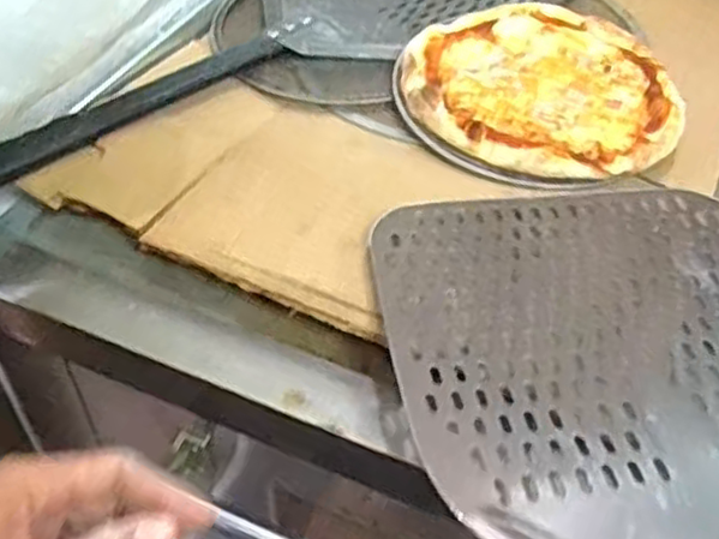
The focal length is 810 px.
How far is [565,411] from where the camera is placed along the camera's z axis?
46.0 centimetres

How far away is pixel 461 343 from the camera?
1.630 ft

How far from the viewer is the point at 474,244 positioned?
567 millimetres

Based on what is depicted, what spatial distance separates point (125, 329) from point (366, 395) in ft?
0.575

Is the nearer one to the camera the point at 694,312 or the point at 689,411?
the point at 689,411

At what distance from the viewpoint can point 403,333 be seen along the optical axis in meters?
0.499

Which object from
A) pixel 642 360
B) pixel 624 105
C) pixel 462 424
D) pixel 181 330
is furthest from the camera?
pixel 624 105

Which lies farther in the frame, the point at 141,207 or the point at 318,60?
the point at 318,60

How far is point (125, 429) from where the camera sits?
66.7 cm

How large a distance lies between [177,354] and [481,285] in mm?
211

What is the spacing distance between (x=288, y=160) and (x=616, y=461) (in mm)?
348

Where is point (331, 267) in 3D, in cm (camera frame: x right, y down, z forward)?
(-1.9, -0.2, 56.3)

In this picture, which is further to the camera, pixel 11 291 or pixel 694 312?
pixel 11 291

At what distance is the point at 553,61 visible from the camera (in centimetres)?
70.6

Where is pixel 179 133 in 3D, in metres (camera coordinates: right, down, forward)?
(-0.145, -0.110, 0.661)

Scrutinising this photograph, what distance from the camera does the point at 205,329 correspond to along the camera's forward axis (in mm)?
574

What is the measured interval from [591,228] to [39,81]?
0.380 metres

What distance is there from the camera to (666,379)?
48.2 centimetres

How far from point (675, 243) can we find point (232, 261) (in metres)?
0.318

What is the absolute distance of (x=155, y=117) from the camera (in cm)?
67.2

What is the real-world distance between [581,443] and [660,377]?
80 mm

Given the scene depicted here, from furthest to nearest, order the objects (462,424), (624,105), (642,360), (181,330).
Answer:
(624,105) > (181,330) > (642,360) > (462,424)

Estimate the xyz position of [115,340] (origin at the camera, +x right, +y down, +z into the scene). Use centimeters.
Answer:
(-16.7, 4.9, 57.0)
